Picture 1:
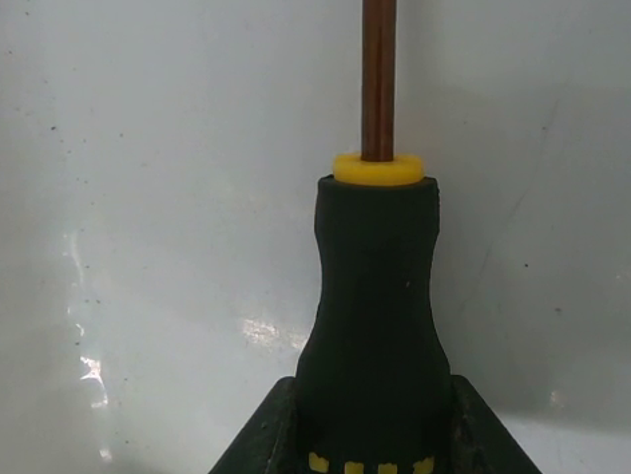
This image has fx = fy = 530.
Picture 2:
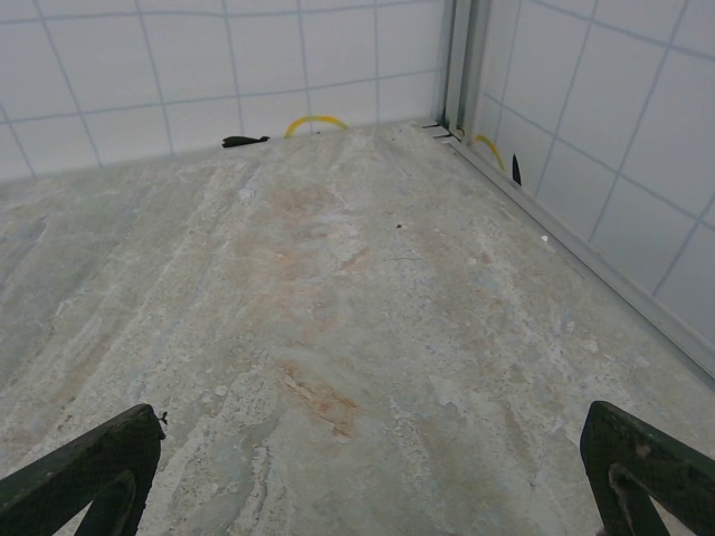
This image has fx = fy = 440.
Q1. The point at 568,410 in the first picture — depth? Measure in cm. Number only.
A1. 9.5

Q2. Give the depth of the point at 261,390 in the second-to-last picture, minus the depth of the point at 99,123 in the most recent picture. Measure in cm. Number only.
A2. -29.8

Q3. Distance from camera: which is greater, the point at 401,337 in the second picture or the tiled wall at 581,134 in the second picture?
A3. tiled wall at 581,134 in the second picture

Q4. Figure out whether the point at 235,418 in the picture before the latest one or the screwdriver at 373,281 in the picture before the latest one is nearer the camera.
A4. screwdriver at 373,281 in the picture before the latest one

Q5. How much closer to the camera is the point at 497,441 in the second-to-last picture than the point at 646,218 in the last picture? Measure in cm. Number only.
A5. 24.6

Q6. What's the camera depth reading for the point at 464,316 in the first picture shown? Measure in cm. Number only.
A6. 9.6

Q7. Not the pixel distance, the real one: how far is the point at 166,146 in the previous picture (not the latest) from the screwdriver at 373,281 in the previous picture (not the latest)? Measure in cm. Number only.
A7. 5.3

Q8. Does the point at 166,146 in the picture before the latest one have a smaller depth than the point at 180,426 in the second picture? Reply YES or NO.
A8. YES

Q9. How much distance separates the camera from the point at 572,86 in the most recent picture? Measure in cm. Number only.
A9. 35.6

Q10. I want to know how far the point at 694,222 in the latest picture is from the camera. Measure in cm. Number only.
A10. 28.4

